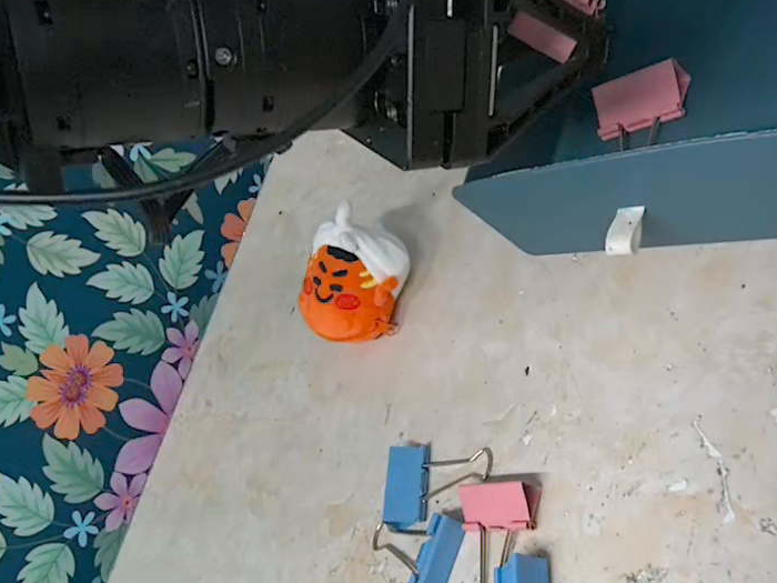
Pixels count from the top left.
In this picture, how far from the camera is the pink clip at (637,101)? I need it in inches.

14.4 in

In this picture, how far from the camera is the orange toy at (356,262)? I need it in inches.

23.1 in

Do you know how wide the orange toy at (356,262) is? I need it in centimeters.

7.7 cm

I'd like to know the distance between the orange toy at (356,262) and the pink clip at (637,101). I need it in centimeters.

28.7 cm

